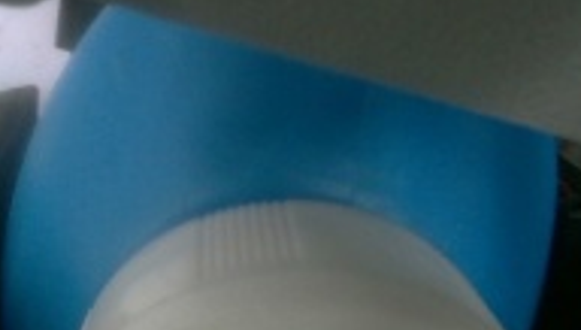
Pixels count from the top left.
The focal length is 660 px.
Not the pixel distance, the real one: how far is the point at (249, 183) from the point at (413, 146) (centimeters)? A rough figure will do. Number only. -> 2
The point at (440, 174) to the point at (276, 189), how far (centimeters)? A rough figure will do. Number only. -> 2
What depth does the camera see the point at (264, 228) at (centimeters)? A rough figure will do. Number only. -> 6
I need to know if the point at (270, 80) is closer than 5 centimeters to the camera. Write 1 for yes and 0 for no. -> 0
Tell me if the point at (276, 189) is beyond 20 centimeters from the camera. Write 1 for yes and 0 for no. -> 0
